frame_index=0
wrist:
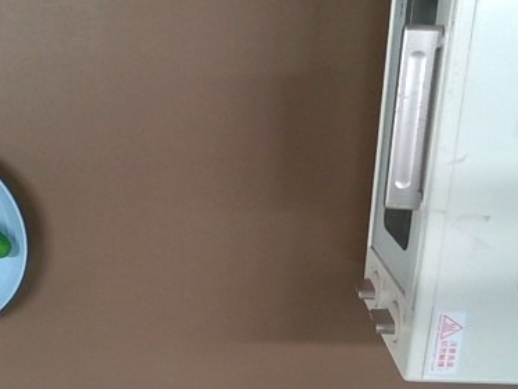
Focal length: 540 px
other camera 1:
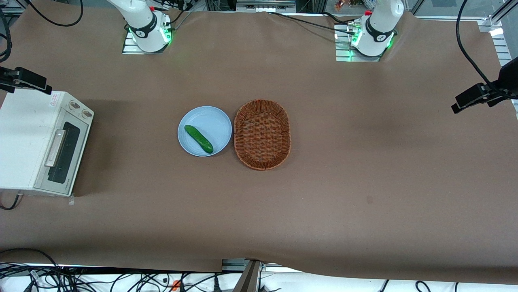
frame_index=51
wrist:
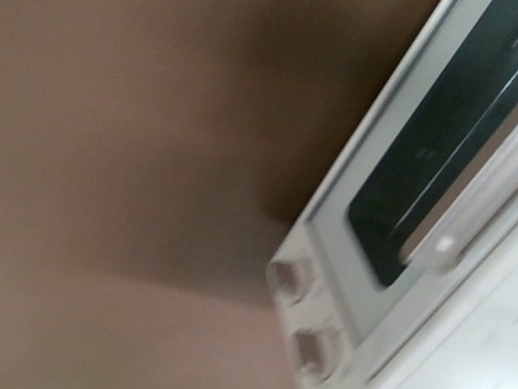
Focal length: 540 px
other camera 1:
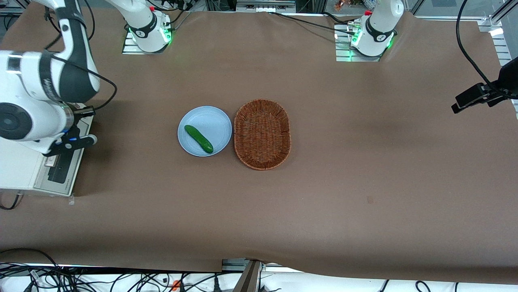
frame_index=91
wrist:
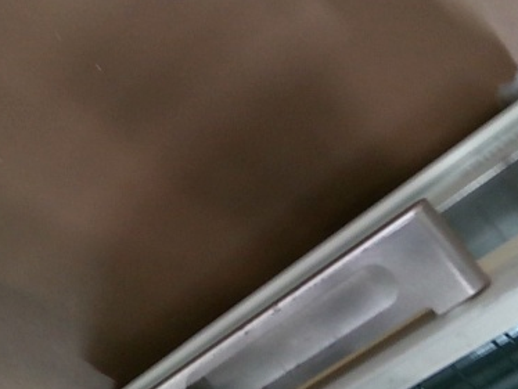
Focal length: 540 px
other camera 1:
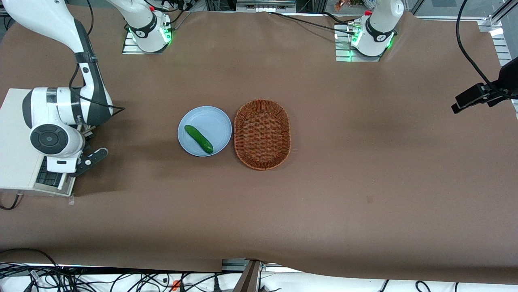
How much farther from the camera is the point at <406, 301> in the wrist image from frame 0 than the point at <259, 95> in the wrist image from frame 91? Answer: 162 millimeters
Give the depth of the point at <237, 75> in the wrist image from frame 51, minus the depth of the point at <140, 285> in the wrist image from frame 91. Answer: 71 millimeters
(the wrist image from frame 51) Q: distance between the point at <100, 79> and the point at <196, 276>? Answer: 211 millimeters
